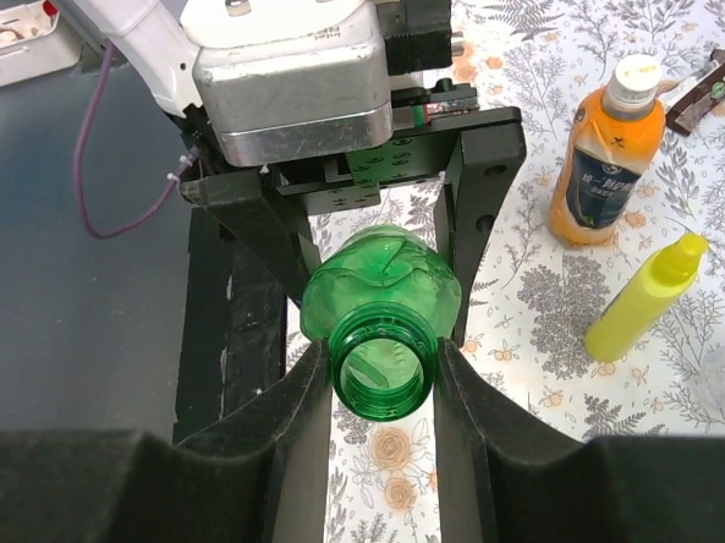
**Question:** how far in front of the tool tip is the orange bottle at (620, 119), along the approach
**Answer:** 224mm

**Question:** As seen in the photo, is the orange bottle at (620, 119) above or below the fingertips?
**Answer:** Above

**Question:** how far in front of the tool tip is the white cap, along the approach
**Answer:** 219mm

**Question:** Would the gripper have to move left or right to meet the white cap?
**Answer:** Right

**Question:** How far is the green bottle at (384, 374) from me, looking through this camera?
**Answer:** 140mm

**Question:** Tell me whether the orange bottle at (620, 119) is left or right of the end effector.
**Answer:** Right

